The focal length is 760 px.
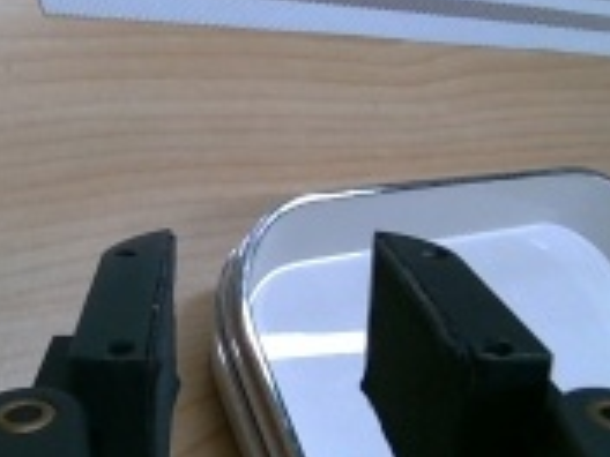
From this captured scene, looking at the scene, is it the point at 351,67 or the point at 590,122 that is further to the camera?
the point at 590,122

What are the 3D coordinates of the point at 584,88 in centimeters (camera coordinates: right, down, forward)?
(11.3, -5.8, 32.8)

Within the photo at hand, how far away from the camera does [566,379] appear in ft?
0.70

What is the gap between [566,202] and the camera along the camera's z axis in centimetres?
23.2

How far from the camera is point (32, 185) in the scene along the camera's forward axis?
170 millimetres

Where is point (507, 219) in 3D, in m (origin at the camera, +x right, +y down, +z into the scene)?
(0.057, -0.002, 0.226)

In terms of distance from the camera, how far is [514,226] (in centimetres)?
23.0

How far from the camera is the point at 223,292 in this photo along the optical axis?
0.503 ft

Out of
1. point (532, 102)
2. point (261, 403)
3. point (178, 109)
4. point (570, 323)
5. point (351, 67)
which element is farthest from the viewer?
point (532, 102)

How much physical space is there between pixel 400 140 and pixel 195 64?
0.233 feet

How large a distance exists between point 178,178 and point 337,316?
2.12 inches

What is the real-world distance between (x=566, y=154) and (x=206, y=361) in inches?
7.13

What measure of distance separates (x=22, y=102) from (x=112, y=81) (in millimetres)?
27

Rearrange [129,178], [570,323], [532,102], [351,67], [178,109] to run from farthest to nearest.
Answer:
1. [532,102]
2. [351,67]
3. [570,323]
4. [178,109]
5. [129,178]

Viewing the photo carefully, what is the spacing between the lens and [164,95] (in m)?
0.21

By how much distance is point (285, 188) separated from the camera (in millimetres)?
211

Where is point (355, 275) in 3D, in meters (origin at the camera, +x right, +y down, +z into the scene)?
(0.012, 0.012, 0.197)

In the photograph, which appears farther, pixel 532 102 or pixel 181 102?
pixel 532 102

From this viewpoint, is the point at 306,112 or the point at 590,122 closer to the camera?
the point at 306,112

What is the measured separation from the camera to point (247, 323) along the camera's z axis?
0.14 meters

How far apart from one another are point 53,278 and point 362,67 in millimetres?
139

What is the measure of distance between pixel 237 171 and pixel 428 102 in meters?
0.09

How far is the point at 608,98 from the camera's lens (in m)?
0.33
